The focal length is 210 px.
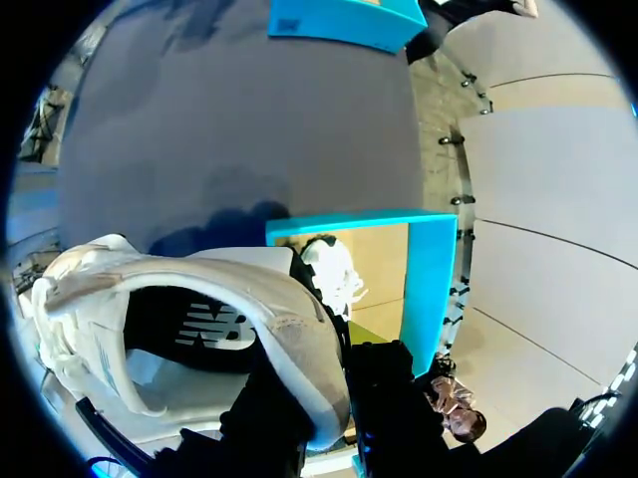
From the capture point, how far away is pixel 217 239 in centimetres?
33.7

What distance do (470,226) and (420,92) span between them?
1.21m

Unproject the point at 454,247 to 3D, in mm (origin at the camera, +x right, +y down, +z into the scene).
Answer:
(210, 4, 323)

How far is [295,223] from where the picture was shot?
0.29m

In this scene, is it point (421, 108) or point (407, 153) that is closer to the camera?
point (407, 153)

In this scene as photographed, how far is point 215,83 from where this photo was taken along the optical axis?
26.0 centimetres

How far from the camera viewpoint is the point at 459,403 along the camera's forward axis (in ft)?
2.66

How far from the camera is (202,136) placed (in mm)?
284

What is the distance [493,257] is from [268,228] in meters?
1.72

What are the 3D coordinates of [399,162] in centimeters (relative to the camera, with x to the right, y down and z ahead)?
(14.1, -17.6, 40.9)

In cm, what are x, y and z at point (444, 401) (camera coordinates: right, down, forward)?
(59.0, 83.6, 76.6)

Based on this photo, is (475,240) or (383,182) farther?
(475,240)

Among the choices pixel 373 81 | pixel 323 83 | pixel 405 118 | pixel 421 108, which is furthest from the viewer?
pixel 421 108

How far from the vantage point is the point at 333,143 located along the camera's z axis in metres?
0.36

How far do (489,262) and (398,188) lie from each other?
149.7cm

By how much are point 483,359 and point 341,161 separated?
2172 millimetres

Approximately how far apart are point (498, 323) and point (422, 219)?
69.41 inches

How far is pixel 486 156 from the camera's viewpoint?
1.14 meters

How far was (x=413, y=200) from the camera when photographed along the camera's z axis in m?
0.44

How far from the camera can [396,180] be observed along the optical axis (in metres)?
0.42

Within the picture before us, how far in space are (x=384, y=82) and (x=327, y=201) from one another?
1.020 feet

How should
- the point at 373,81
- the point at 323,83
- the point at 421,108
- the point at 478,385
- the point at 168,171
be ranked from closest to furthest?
1. the point at 168,171
2. the point at 323,83
3. the point at 373,81
4. the point at 421,108
5. the point at 478,385

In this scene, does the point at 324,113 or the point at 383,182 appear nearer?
the point at 324,113
